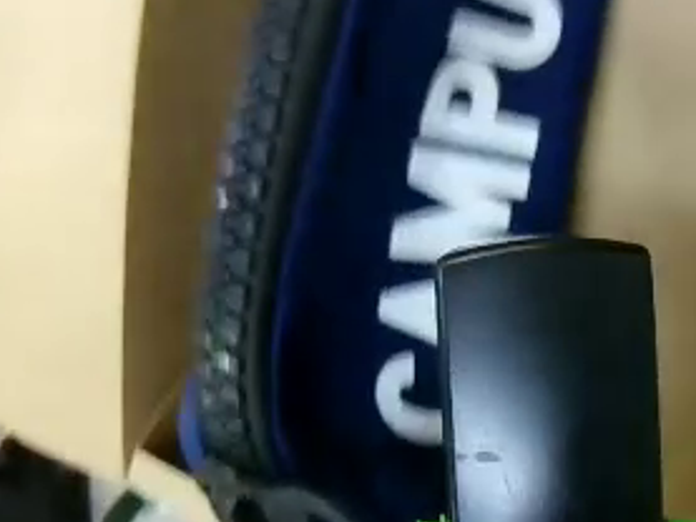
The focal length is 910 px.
How far do you reckon the open cardboard box near <56, 114> is from the spot at pixel <674, 244>? Tell me briefly.
=> ~7.7 inches
What distance is the open cardboard box near <56, 114> from the camera at? Tell me briefly.
=> It's 11.1 inches away.
Measure how far the spot at pixel <345, 345> and the spot at pixel <300, 161> are from each other. Tell me briefly.
=> Close to 2.0 inches.
The spot at pixel <282, 422> closer than the spot at pixel <136, 194>?
=> yes
How far into the scene is the spot at pixel <674, 244>, counting from the camera? Tell me briefly.
=> Maybe 10.1 inches.
Would you say the spot at pixel <390, 277> lies more than 4 inches from where the camera is?
=> yes
Straight-line distance, the spot at pixel <433, 69> to the spot at pixel <136, 194>? Tell me briefly.
=> Roughly 3.8 inches in a straight line.
